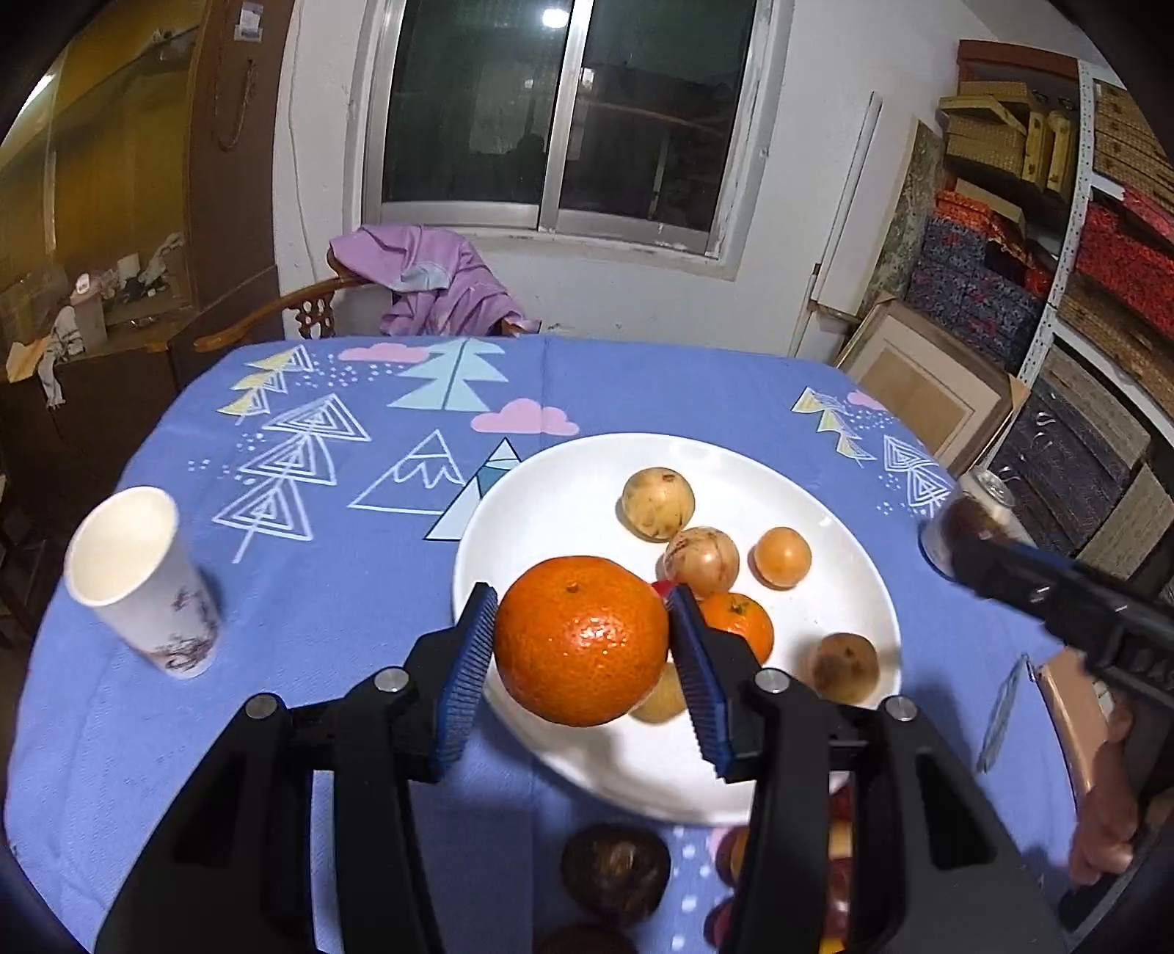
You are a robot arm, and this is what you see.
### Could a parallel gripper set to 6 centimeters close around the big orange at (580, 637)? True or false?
true

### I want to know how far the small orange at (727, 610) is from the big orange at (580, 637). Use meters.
0.125 meters

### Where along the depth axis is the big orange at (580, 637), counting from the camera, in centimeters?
9.8 centimeters

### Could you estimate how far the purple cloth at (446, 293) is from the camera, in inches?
34.1 inches

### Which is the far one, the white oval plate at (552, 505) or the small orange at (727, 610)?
the white oval plate

